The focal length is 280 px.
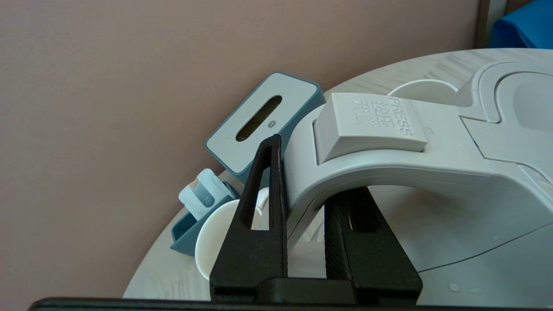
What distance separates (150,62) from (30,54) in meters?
0.13

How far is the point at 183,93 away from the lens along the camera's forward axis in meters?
0.42

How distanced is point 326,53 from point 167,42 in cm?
26.6

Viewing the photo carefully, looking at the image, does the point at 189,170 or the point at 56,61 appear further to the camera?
the point at 189,170

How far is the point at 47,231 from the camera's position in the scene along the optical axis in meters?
0.44

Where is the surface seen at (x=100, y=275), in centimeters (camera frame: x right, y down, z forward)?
(-33.8, 22.2, 53.3)

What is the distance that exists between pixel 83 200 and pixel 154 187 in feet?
0.34

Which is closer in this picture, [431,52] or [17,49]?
[17,49]

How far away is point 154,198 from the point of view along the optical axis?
49.7 cm

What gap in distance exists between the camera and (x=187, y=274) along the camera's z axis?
0.43m

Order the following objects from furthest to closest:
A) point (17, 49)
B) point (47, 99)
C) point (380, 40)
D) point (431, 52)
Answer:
1. point (431, 52)
2. point (380, 40)
3. point (47, 99)
4. point (17, 49)

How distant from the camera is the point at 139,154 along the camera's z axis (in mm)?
440

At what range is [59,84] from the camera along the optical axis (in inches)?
13.46

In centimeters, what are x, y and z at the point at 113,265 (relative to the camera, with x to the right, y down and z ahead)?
(-31.3, 20.4, 53.5)

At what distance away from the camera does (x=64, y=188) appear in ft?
1.36

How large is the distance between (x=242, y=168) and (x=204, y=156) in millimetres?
153

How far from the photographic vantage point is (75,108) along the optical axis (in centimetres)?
36.4
